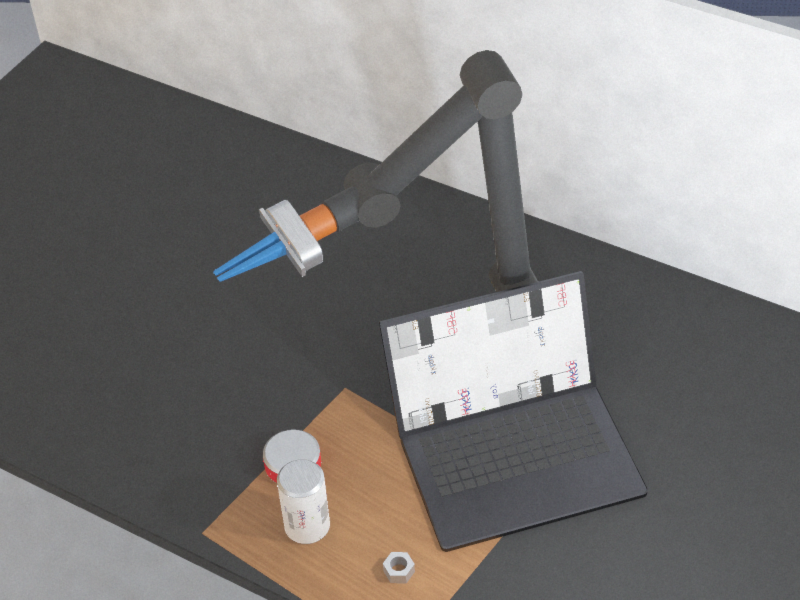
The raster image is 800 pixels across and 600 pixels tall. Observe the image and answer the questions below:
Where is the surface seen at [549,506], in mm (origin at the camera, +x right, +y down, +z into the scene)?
(216, 299, 2270)

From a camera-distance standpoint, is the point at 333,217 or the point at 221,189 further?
the point at 221,189

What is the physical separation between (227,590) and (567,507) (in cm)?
117.1

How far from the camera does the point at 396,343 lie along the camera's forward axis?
2.304 m

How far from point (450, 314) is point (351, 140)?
0.605m

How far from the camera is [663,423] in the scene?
237.9 centimetres

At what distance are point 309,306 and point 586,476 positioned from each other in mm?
558

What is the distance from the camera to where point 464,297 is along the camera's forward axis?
101.22 inches

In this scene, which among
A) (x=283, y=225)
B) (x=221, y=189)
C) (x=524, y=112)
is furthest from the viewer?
(x=221, y=189)

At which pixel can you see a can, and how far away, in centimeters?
(303, 501), 217.6 centimeters

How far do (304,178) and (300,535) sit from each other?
773 millimetres

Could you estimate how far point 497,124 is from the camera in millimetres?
2137

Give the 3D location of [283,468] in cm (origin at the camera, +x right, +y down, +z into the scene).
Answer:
(-16.3, 23.6, 219.8)

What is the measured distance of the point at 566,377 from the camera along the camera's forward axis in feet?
7.867

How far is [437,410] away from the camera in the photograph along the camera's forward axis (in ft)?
7.752

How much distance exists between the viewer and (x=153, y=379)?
2.479 m

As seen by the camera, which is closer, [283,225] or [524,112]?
[283,225]

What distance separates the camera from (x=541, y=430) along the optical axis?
236.3cm
